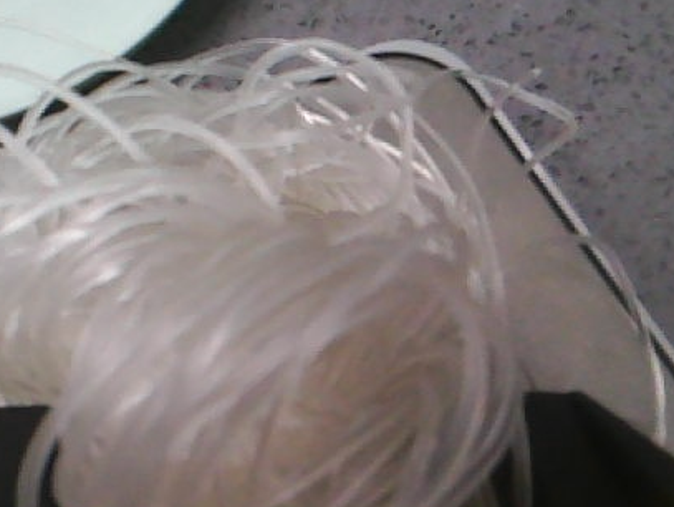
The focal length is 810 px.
(1) From this vantage point, how far off is the point at (52, 207)?
Solution: Approximately 0.110 meters.
(2) From this vantage point, how far off is the point at (80, 206)?
Solution: Approximately 0.108 meters.
(3) From this vantage point, how far off is the point at (548, 53)?
Solution: Approximately 0.215 meters.
(4) From this vantage point, how far off is the point at (669, 383)?
Solution: Approximately 0.166 meters.
(5) From this vantage point, how far off is the point at (302, 103)?
Solution: Approximately 0.146 meters.
(6) From this vantage point, how far off is the point at (25, 492)?
Solution: Approximately 0.082 meters.
